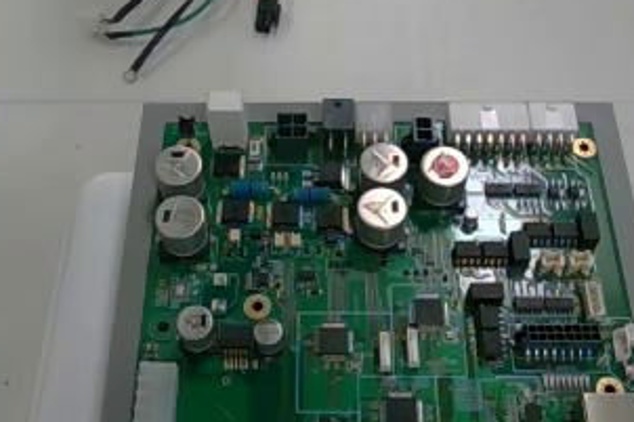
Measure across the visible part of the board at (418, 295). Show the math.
Physical span: about 17.1 cm
Opposite edges: (146, 294), (627, 296)
Span in pixels = sqrt((627 - 146)^2 + (296 - 294)^2) = 481 px
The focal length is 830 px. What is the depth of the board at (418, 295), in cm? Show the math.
Distance = focal length * physical span / span in pixels = 830 * 17.1 / 481 = 29.5 cm
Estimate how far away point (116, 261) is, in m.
0.34
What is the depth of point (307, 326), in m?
0.29
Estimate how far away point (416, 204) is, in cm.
31.3
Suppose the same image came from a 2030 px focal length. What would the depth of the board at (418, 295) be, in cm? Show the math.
Distance = focal length * physical span / span in pixels = 2030 * 17.1 / 481 = 72.2 cm
